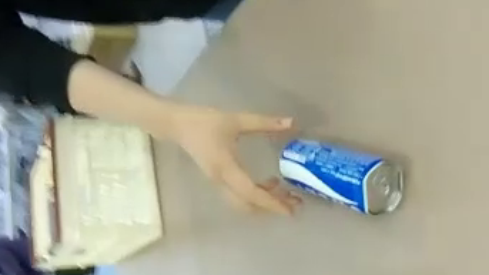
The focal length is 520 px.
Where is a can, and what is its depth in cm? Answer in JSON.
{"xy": [364, 181], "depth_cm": 41.4}
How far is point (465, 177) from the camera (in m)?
0.37
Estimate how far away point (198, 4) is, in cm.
79.0
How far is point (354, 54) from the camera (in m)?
0.49
